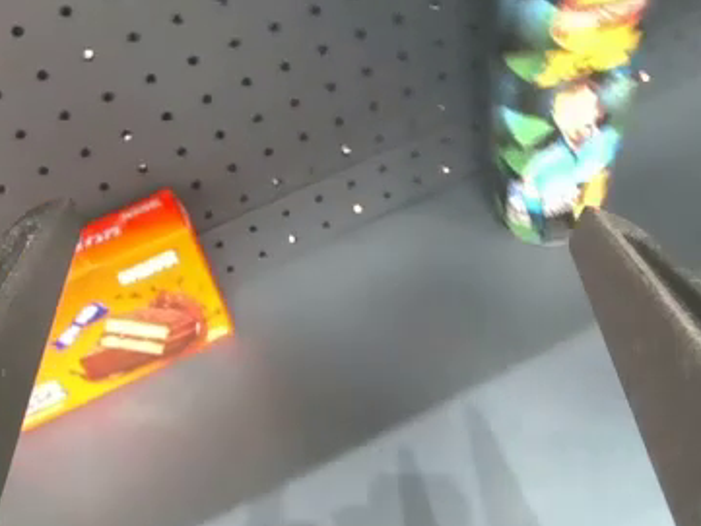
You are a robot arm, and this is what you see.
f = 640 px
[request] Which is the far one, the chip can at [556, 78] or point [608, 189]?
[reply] Point [608, 189], by depth.
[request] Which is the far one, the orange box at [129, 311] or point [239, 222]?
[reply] Point [239, 222], by depth.
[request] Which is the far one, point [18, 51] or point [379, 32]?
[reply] Point [379, 32], by depth.
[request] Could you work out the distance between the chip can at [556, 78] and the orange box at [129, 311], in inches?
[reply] Roughly 10.9 inches in a straight line.
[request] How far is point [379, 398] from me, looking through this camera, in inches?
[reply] About 14.8 inches from the camera.
